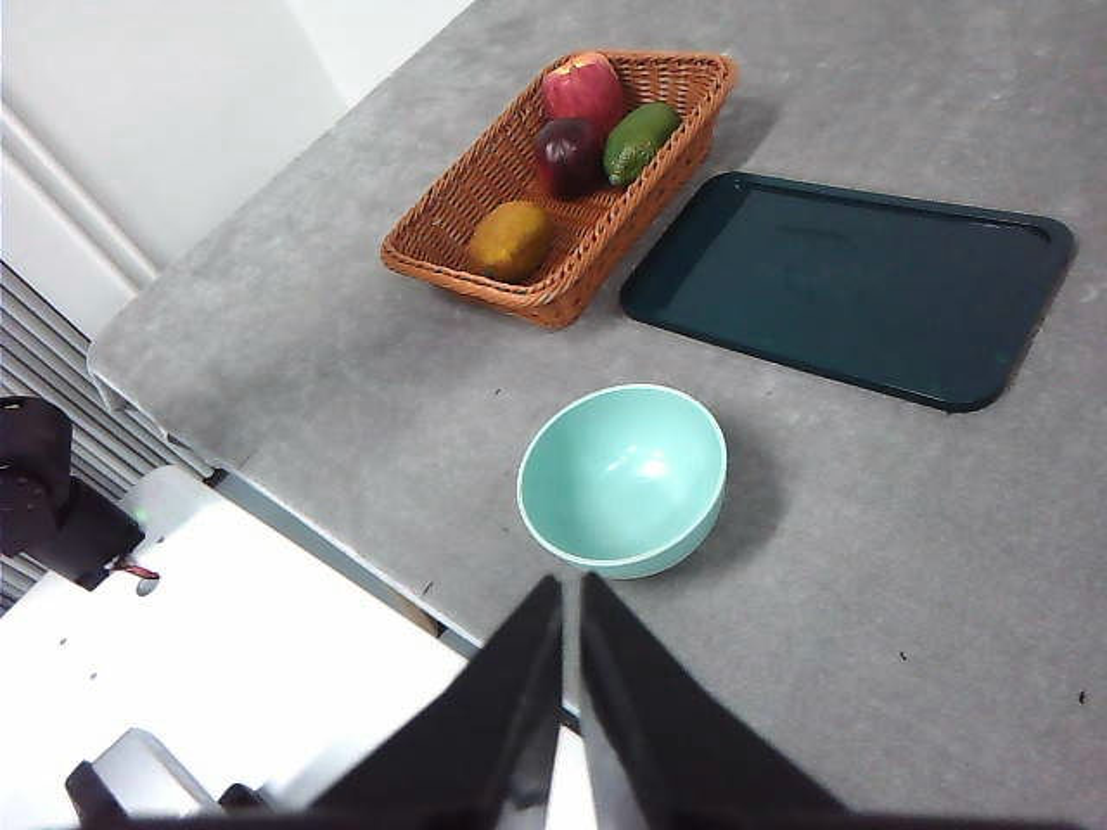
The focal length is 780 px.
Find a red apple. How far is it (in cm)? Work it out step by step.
Position in the image: (582, 87)
Edges: (548, 76), (625, 105)
Apparent span = √((625 - 548)² + (105 - 76)²) = 82 px
Physical span ≈ 7.1 cm
Distance from the camera = focal length × physical span / apparent span = 780 × 7.1 / 82 = 67.5 cm
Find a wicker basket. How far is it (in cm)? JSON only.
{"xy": [436, 246], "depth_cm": 66.4}
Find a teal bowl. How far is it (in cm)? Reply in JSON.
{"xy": [625, 471], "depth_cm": 48.2}
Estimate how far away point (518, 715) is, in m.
0.081
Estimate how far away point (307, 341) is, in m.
0.688
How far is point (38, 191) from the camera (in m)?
1.255
